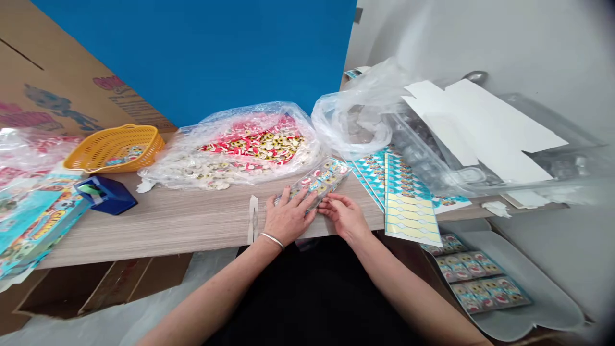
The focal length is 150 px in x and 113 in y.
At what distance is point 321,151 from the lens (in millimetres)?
501

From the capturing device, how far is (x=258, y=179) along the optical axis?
454mm

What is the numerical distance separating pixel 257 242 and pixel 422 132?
60.8cm

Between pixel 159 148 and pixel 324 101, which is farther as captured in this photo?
pixel 159 148

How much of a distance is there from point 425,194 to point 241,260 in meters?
0.499

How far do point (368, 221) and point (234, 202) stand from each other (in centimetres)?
38.1

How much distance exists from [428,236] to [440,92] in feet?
1.848

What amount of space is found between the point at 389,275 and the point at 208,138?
681 mm

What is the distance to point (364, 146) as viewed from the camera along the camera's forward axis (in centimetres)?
49.2

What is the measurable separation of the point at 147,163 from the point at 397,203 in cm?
78.5

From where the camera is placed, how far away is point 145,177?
424mm

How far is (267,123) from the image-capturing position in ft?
1.689

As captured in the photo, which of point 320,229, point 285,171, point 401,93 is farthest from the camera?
point 401,93

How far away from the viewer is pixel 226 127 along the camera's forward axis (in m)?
0.512

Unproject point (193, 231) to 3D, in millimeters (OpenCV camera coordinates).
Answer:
(-290, 207, 398)

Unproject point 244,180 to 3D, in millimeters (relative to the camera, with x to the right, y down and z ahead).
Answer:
(-183, 35, 472)

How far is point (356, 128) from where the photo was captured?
23.17 inches

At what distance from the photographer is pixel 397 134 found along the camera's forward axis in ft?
1.651

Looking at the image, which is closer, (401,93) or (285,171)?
(285,171)

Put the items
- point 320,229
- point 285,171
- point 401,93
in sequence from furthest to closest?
1. point 401,93
2. point 285,171
3. point 320,229

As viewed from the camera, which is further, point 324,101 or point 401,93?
point 401,93

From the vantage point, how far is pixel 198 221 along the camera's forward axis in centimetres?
41.3

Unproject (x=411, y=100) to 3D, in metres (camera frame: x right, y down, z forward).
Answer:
(0.343, -0.302, 0.473)
